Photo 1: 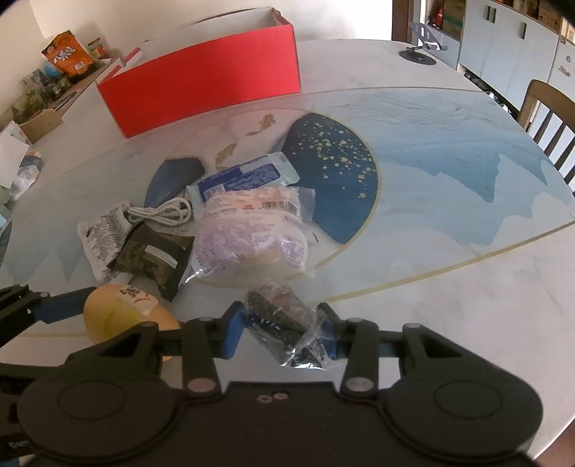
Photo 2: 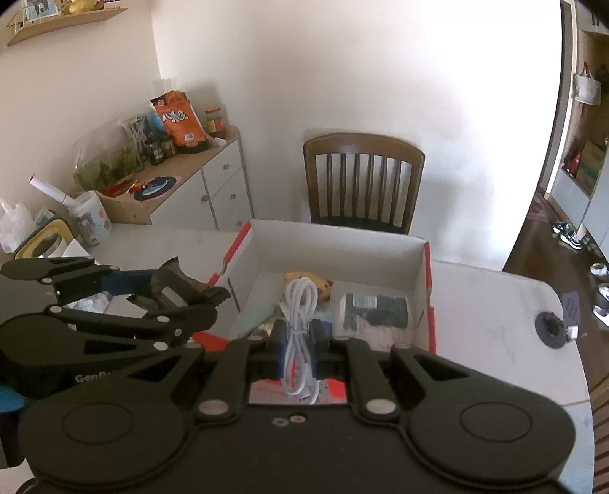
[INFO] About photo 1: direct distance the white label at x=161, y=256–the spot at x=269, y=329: 11.4 centimeters
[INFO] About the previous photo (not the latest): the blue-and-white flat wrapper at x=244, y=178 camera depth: 23.7 centimeters
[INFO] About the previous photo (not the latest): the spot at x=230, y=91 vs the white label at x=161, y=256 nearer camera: the white label at x=161, y=256
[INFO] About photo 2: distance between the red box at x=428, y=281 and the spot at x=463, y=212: 95.7 centimeters
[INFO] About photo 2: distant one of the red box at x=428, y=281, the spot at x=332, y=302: the spot at x=332, y=302
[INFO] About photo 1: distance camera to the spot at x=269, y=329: 11.9 centimeters
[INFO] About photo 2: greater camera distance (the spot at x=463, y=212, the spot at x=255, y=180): the spot at x=255, y=180
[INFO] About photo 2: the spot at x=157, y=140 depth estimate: 89.4 centimeters
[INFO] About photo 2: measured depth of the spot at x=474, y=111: 77.7 centimeters
